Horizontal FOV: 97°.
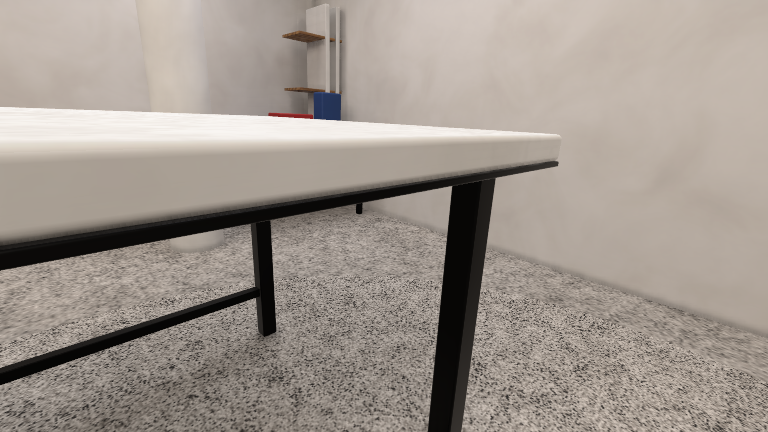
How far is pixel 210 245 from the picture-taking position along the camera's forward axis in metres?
1.941

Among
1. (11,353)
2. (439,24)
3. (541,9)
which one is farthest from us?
(439,24)

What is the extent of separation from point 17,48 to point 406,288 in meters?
2.463

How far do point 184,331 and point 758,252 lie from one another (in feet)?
7.205

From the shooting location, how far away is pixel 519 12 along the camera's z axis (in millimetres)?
1791

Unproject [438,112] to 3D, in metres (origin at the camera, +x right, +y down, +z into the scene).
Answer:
(0.363, -0.689, 2.255)

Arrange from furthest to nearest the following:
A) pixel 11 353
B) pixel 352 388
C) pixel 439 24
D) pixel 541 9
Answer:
pixel 439 24 → pixel 541 9 → pixel 11 353 → pixel 352 388

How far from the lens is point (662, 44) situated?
4.636 ft

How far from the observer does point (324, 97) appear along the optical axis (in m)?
2.476

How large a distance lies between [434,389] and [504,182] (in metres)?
1.595

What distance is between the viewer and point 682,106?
1401 mm

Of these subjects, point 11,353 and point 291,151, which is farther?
point 11,353

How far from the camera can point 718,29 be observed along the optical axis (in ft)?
4.243

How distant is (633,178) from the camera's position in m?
1.560

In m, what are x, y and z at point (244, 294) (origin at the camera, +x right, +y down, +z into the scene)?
(-0.464, 0.261, 1.127)

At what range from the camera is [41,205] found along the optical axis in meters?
0.131

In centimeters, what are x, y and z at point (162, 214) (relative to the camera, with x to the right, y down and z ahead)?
(-10.5, -0.1, 16.1)

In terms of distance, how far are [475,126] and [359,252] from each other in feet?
3.428

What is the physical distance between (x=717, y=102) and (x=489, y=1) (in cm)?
118.4

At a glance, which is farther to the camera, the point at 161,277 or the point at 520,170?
the point at 161,277

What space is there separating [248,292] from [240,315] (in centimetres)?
26.3

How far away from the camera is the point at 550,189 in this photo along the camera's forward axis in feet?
6.001

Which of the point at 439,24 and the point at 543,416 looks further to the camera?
the point at 439,24
